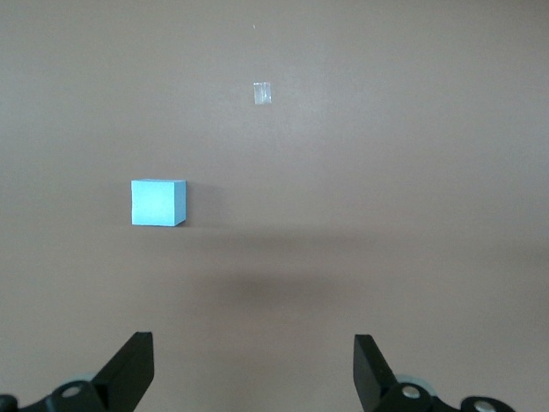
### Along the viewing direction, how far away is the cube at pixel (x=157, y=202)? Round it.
19 inches.

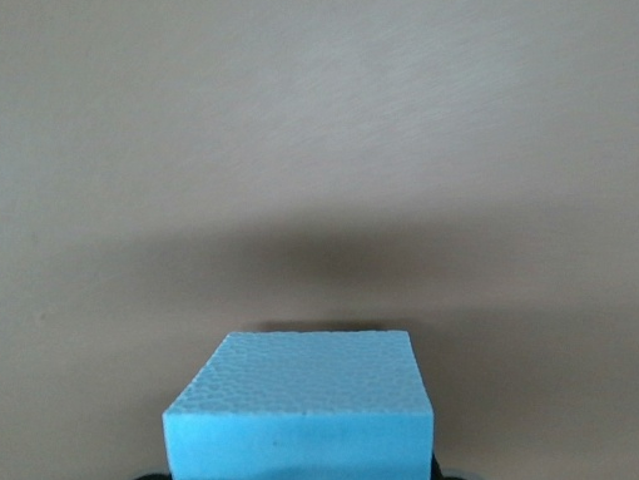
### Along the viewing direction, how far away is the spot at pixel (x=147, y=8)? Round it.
7 inches.

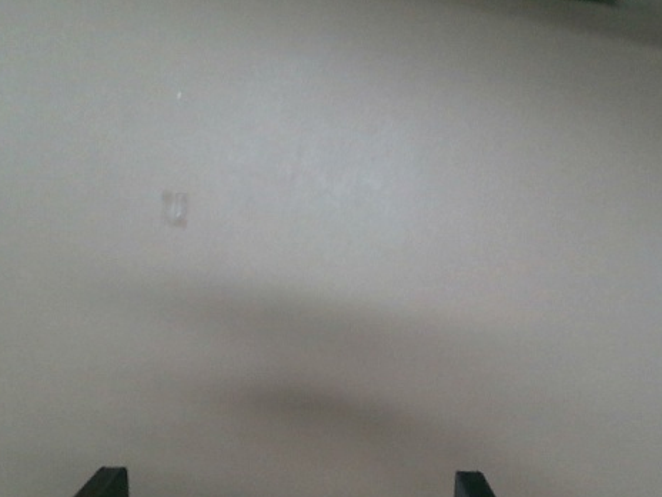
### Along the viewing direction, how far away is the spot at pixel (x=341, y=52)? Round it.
18 inches.

